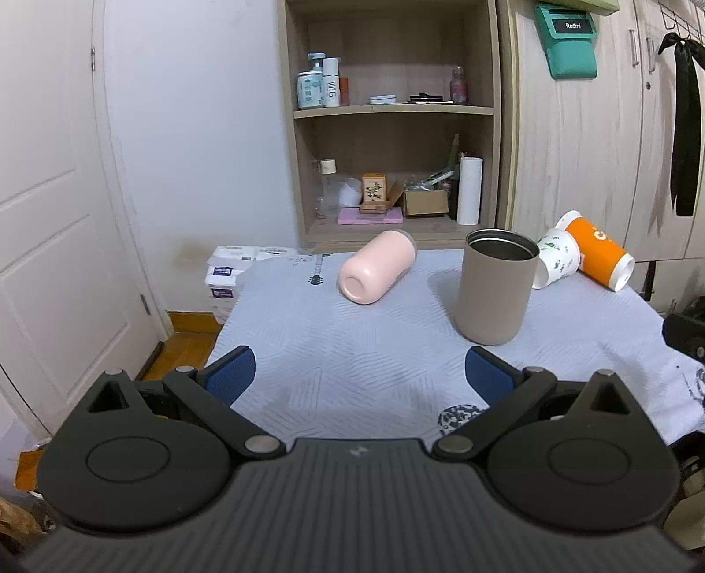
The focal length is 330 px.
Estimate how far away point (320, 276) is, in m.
0.457
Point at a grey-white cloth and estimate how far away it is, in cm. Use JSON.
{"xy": [344, 353], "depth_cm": 32.1}
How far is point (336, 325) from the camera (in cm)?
36.3
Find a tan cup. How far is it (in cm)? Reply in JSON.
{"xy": [496, 289], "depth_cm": 28.3}
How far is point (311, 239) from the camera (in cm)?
82.2
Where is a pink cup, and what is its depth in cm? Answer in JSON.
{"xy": [377, 273], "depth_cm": 37.5}
